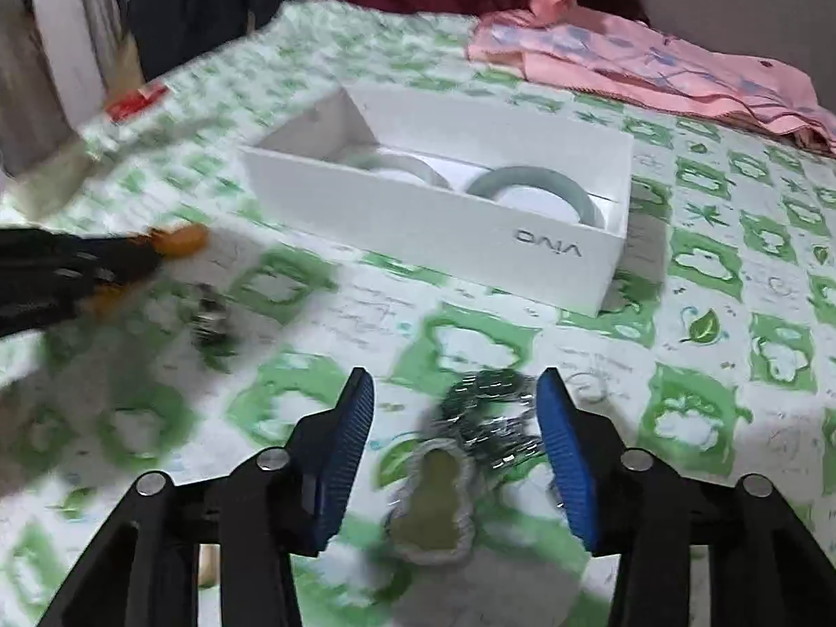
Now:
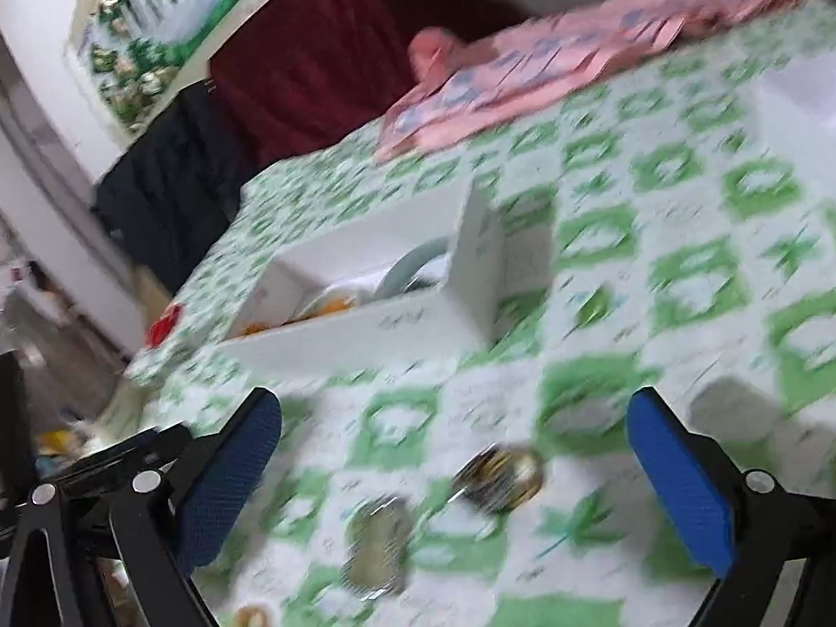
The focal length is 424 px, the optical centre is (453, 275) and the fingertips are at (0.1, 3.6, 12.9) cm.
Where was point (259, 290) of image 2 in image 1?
[313, 112]
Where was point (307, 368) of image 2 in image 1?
[340, 229]
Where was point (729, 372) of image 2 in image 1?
[797, 440]
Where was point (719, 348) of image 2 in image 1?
[793, 417]
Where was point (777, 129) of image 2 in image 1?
out of view
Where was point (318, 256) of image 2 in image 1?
[381, 112]
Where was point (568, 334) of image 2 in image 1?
[681, 341]
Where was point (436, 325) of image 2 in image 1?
[572, 267]
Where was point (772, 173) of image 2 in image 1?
out of view
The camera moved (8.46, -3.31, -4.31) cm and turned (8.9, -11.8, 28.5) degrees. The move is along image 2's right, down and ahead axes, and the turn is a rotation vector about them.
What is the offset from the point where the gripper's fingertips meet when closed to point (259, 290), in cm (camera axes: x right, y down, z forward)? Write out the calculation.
Same point in image 1: (313, 112)
Lens distortion: large, but it mostly cancels out here
Corrected for the turn = (313, 112) rotated by (-8.9, 11.8, -28.5) degrees = (366, 246)
Parallax in x = 366 - 259 = 107 px
Pixels from centre = 366 - 453 = -87 px
Depth = (focal length * move right - pixels from centre * move ahead) / parallax = (424 * 8.46 - (-87) * (-4.31)) / 107 = (3587.04 - 374.97) / 107 = 3212.07 / 107 = 30.0 cm
Right of the camera: about -14.9 cm
Down from the camera: about 1.1 cm
From the fingertips = (right, down, depth) - fingertips = (-14.9, 1.1, 30.0) - (0.1, 3.6, 12.9) = (-15.0, -2.5, 17.1) cm
Between the fingers? no
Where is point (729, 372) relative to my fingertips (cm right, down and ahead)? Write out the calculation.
Same point in image 1: (797, 440)
Lens distortion: too large to triangulate
Depth: about 12.7 cm
Right of the camera: about 10.0 cm
Down from the camera: about 3.5 cm
From the fingertips = (right, down, depth) - fingertips = (10.0, 3.5, 12.7) - (0.1, 3.6, 12.9) = (9.9, -0.1, -0.2) cm
Between the fingers? no
